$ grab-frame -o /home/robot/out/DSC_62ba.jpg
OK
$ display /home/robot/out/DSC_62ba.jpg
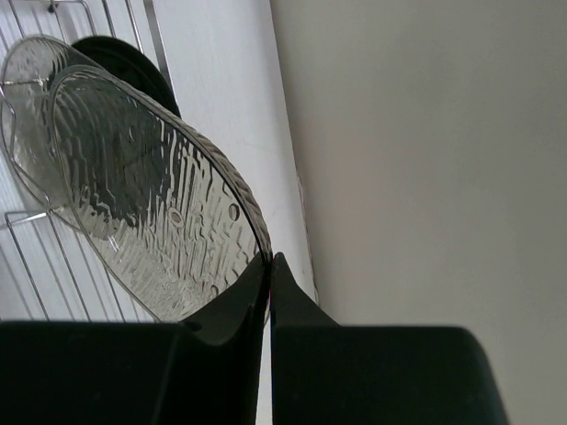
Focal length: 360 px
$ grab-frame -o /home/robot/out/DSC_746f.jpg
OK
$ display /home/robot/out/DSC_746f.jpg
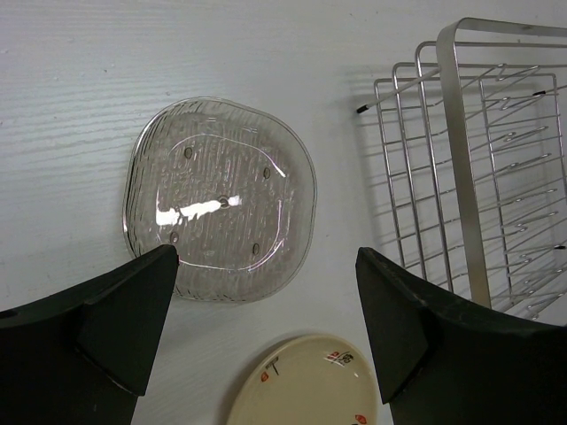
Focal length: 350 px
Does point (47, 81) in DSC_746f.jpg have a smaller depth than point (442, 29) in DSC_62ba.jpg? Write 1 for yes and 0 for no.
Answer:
1
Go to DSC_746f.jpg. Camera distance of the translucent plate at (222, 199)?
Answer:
Roughly 26.7 centimetres
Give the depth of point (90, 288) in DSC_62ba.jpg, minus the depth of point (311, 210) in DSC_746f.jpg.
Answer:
6.7 centimetres
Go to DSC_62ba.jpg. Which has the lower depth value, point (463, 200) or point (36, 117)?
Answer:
Point (36, 117)
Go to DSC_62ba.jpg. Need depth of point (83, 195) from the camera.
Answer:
Roughly 19.8 centimetres
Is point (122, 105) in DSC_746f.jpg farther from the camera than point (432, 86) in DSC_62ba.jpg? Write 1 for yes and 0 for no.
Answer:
0
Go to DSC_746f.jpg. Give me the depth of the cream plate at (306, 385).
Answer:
Roughly 29.8 centimetres
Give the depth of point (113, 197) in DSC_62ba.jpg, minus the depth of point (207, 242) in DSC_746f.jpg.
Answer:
-7.4 centimetres
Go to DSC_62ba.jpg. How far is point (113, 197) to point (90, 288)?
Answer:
Roughly 23.3 centimetres
